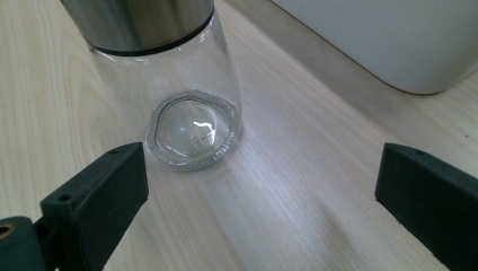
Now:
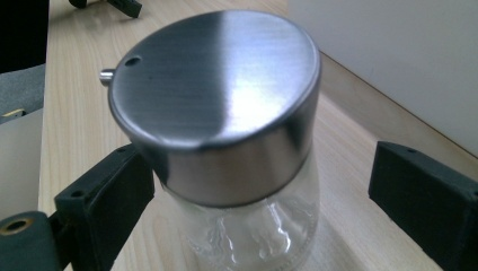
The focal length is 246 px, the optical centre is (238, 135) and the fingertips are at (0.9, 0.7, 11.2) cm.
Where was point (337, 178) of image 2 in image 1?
[265, 94]
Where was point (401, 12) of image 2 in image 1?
out of view
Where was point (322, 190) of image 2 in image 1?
[250, 103]
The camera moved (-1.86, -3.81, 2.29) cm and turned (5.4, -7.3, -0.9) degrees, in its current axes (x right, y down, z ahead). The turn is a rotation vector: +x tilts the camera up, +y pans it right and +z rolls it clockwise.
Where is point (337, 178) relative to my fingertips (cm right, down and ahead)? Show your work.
Same point in image 1: (265, 94)
Lens distortion: small
Corrected for the turn = (265, 94) rotated by (-5.4, 7.3, 0.9) degrees = (297, 118)
Parallax in y = 118 - 178 = -60 px
Pixels from centre = 118 - 135 = -17 px
Depth = (focal length * move down - pixels from centre * move ahead) / parallax = (246 * (-3.81) - (-17) * 2.29) / (-60) = (-937.26 - (-38.93)) / (-60) = -898.33 / (-60) = 15.0 cm
Right of the camera = (x - centre x) * depth / focal length = (337 - 238) * 15.0 / 246 = 6.0 cm
Down from the camera = (y - centre y) * depth / focal length = (178 - 135) * 15.0 / 246 = 2.6 cm
From the fingertips = (right, down, depth) - fingertips = (6.0, 2.6, 15.0) - (0.9, 0.7, 11.2) = (5.1, 1.9, 3.8) cm
Is that point where the fingertips would close? no
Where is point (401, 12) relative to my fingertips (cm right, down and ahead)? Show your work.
Same point in image 1: out of view, so can't triangulate
Depth by eye ~ 13.9 cm
Right of the camera = (x - centre x) * depth / focal length = (401 - 238) * 13.9 / 246 = 9.2 cm
Down from the camera = (y - centre y) * depth / focal length = (12 - 135) * 13.9 / 246 = -7.0 cm
From the fingertips = (right, down, depth) - fingertips = (9.2, -7.0, 13.9) - (0.9, 0.7, 11.2) = (8.3, -7.7, 2.7) cm
Is that point where the fingertips would close? no
